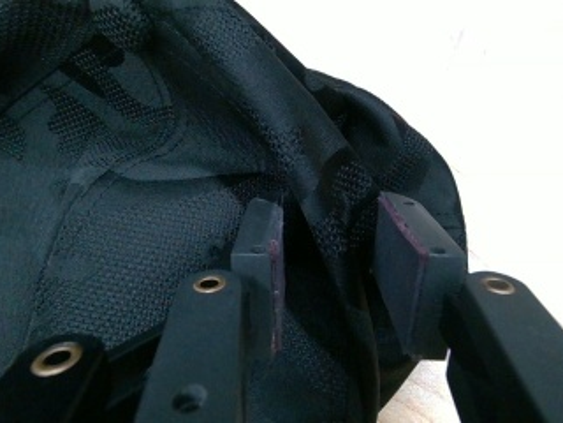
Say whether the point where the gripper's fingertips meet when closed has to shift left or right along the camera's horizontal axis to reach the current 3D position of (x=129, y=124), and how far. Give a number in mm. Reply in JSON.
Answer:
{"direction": "left", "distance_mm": 61}

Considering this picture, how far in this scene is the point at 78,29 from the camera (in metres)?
0.113

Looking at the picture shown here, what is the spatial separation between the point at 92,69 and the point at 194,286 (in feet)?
0.300

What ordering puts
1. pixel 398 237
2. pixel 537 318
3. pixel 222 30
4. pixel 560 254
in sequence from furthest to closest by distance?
pixel 560 254, pixel 222 30, pixel 398 237, pixel 537 318

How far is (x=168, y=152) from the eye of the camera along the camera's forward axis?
0.387 feet

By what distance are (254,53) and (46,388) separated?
0.085 m

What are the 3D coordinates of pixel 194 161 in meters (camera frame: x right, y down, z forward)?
(-0.026, -0.015, 0.116)

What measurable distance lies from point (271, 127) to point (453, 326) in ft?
0.183

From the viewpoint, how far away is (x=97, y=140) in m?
0.124

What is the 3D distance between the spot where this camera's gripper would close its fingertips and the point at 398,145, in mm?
36

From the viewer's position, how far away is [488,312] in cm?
6.0

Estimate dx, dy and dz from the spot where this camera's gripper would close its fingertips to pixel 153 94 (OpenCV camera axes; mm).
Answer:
(-56, -45, 15)

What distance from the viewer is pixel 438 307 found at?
0.234 feet

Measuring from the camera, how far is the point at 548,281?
15.6 centimetres

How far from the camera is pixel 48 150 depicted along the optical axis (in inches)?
5.30

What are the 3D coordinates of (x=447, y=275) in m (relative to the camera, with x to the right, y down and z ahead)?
(0.030, 0.012, 0.068)

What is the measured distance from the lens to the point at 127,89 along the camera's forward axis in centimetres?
12.7

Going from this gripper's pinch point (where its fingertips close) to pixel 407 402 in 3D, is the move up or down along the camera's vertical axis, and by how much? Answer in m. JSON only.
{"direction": "down", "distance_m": 0.068}

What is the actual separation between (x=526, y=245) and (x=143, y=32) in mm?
169

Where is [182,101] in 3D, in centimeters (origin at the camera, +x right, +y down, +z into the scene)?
(-3.1, -3.5, 12.2)

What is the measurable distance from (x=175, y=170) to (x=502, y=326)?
0.095 m

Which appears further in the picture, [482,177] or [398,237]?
[482,177]

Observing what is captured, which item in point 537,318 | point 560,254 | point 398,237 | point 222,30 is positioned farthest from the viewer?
point 560,254

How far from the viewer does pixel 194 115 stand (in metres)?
0.110

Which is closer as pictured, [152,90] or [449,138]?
[152,90]

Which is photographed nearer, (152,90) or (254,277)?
(254,277)

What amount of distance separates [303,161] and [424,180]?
2.24 inches
